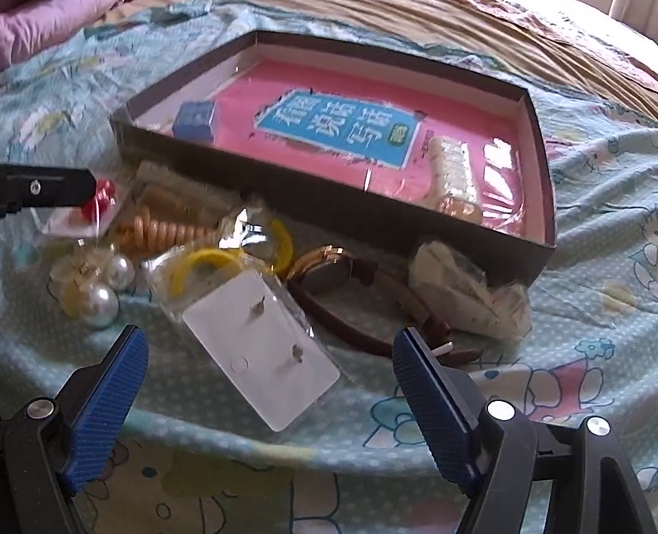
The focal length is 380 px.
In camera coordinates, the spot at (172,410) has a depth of 14.8 centimetres.
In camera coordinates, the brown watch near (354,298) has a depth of 19.5 centimetres.
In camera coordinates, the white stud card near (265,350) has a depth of 15.3 centimetres.
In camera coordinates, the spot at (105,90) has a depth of 33.9 centimetres.
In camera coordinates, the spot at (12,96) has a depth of 32.6 centimetres.
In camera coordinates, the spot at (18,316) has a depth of 17.0 centimetres.
